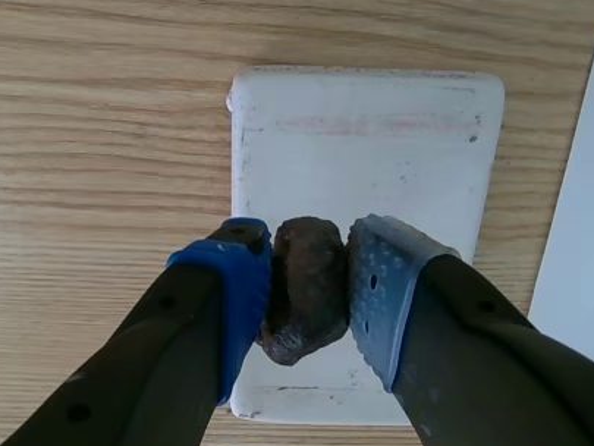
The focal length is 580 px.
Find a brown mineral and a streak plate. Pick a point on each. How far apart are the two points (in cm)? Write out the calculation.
Brown mineral: pixel (304, 291), depth ≈ 13.2 cm
Streak plate: pixel (367, 156), depth ≈ 13.2 cm
Offset in the image plane ≈ 3.4 cm
Depth offset = 13.2 - 13.2 = 0.0 cm
Straight-line distance = √(offset in the image plane² + depth offset²) = √(3.4² + 0.0²) = 3.4 cm
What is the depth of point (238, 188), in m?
0.135
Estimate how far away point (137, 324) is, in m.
0.097
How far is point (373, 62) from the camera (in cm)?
13.5
